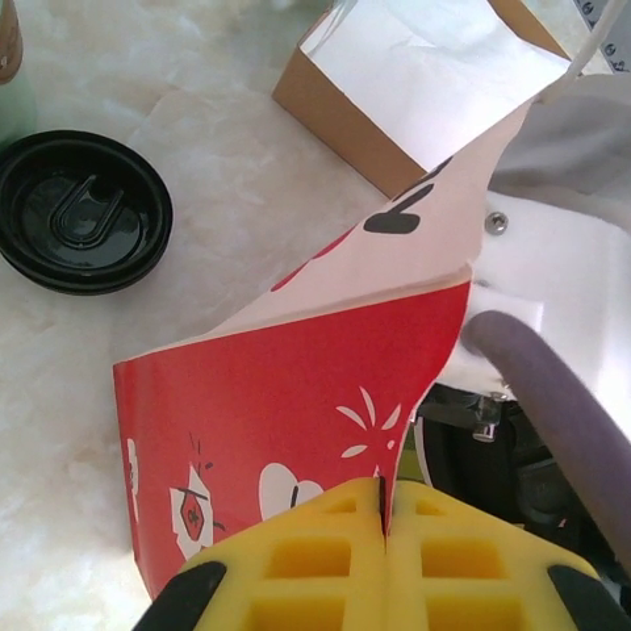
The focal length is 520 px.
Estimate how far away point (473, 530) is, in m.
0.07
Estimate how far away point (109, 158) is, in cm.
29.1
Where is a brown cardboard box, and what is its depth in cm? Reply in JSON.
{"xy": [305, 92], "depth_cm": 35.8}
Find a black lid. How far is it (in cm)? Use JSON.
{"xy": [78, 210], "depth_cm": 29.0}
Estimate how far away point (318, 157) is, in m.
0.39
